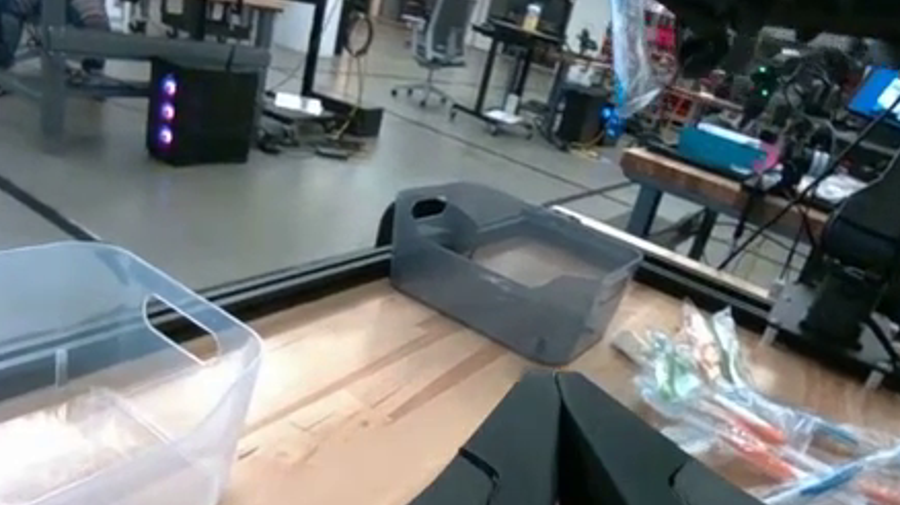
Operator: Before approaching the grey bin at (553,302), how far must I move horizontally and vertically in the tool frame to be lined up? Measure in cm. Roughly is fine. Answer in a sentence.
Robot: The in-plane displacement from the gripper axis to the grey bin at (553,302) amounts to 4 cm right and 12 cm down.
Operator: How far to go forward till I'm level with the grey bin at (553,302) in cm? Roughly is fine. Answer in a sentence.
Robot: Along where the gripper points, the separation between its tips and the grey bin at (553,302) is 38 cm.
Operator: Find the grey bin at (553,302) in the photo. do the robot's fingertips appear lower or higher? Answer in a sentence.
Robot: The robot's fingertips are lower in the photo.
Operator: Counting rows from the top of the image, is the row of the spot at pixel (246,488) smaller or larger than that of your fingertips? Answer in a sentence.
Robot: The row number is larger for the spot at pixel (246,488).
